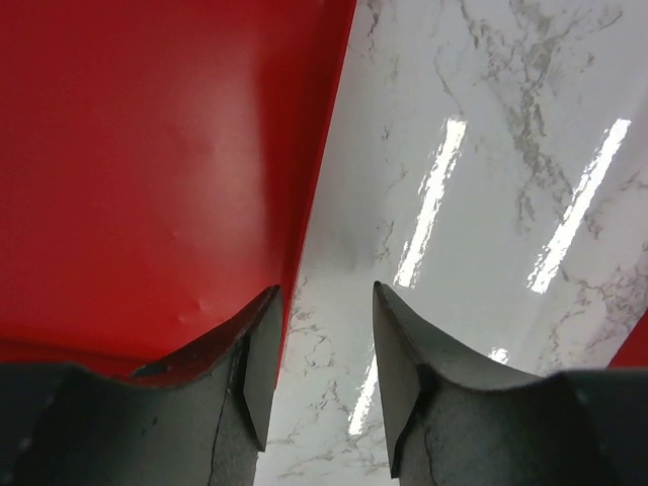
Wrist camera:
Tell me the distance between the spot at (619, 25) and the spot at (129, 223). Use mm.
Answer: Estimated: 176 mm.
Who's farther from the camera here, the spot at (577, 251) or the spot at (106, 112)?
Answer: The spot at (577, 251), by depth.
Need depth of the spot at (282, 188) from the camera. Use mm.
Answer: Approximately 144 mm.
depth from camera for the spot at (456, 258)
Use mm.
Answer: Looks like 158 mm.
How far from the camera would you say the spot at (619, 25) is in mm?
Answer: 116 mm or so.
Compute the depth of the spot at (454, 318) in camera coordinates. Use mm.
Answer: Maybe 174 mm.
